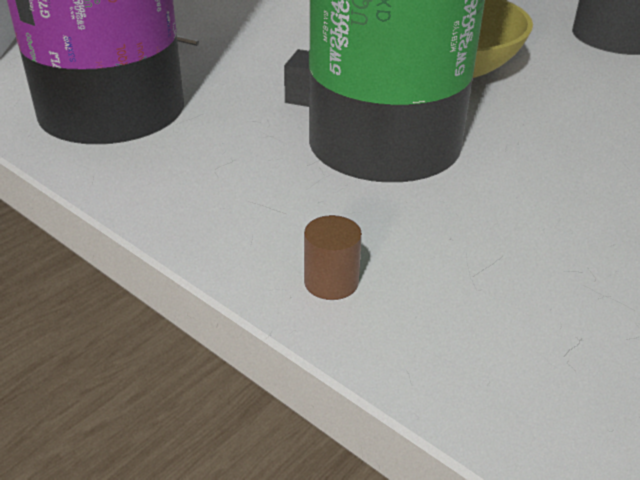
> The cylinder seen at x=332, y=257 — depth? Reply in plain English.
Roughly 26.5 centimetres from the viewpoint.
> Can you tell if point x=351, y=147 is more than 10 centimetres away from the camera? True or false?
true
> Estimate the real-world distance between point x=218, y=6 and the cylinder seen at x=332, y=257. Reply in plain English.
About 30.4 centimetres, straight-line.
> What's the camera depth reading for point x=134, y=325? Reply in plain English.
That's 133.2 centimetres.
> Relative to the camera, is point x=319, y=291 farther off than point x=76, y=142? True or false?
false
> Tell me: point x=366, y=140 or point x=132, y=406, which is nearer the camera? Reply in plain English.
I'd say point x=366, y=140.
